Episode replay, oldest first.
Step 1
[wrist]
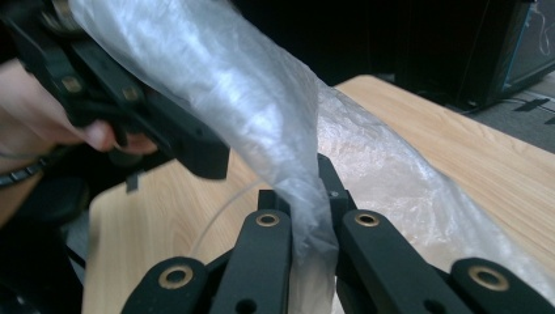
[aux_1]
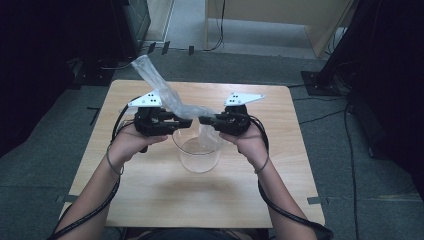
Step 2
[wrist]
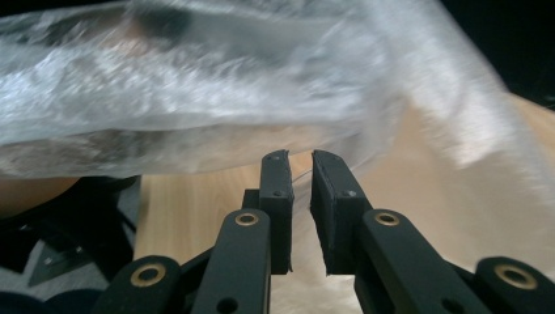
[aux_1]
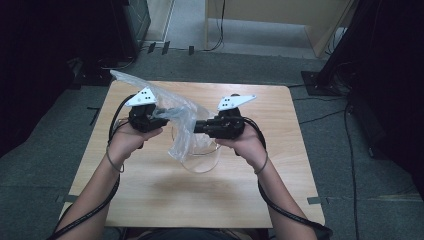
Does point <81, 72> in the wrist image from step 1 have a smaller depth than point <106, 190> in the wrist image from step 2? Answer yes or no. yes
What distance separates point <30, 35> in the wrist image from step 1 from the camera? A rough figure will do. about 11 centimeters
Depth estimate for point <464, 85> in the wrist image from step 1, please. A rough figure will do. about 132 centimeters
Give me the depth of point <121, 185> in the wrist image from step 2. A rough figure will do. about 36 centimeters
